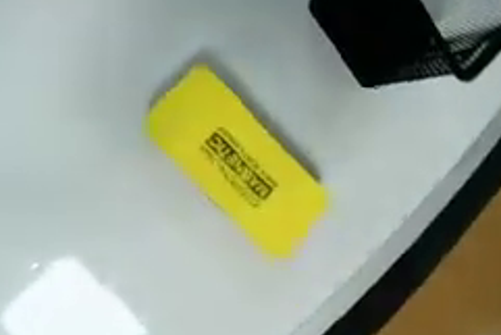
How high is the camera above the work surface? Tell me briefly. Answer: It's 10.1 inches up.
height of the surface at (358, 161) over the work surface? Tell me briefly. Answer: It's 0.0 inches up.
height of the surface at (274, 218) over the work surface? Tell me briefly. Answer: It's 1.0 inches up.
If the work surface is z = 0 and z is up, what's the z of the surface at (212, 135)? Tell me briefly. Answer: It's 0.9 inches up.
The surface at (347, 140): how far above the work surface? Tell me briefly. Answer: It's 0.0 inches up.
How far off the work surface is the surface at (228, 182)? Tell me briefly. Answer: Its height is 0.9 inches.
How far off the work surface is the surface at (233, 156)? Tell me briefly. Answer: Its height is 0.9 inches.
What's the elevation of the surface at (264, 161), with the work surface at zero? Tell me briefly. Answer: Its height is 1.0 inches.
